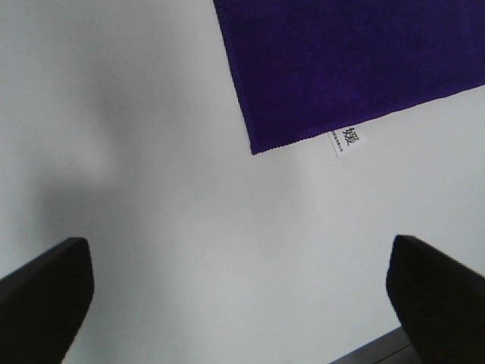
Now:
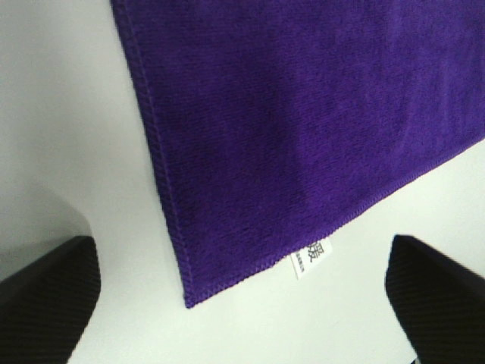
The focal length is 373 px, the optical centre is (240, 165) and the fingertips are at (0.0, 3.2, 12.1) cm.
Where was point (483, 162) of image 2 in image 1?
out of view
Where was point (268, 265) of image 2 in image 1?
[309, 135]
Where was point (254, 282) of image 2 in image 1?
[301, 149]
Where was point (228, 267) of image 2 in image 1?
[280, 131]
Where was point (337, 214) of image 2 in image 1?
[366, 109]
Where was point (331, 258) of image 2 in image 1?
[365, 146]
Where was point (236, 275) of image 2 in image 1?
[285, 138]
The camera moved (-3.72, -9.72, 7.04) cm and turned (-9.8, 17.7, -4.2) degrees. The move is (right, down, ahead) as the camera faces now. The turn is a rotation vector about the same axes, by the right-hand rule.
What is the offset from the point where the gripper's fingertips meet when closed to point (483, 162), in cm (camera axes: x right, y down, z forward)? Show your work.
Match in image 1: out of view, so can't triangulate
Estimated depth ≈ 26.3 cm
Right of the camera ≈ 16.9 cm
Down from the camera ≈ -0.2 cm
From the fingertips = (right, down, depth) - fingertips = (16.9, -0.2, 26.3) - (0.0, 3.2, 12.1) = (16.9, -3.4, 14.2) cm
Would the fingertips close on that exact spot? no
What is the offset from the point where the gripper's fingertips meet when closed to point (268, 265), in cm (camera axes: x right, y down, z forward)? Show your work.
Match in image 1: (309, 135)
Lens distortion: small
With the camera's turn undone = (309, 135) rotated by (9.8, -17.7, 4.2) degrees = (197, 70)
Shift in y = 70 - 265 = -195 px
Pixels from centre = 70 - 165 = -95 px
Depth = (focal length * move down - pixels from centre * move ahead) / shift = (373 * (-9.72) - (-95) * 7.04) / (-195) = (-3625.56 - (-668.8)) / (-195) = -2956.76 / (-195) = 15.2 cm
Right of the camera = (x - centre x) * depth / focal length = (268 - 240) * 15.2 / 373 = 1.1 cm
Down from the camera = (y - centre y) * depth / focal length = (265 - 165) * 15.2 / 373 = 4.1 cm
From the fingertips = (right, down, depth) - fingertips = (1.1, 4.1, 15.2) - (0.0, 3.2, 12.1) = (1.1, 0.9, 3.1) cm
Would the fingertips close on that exact spot? no
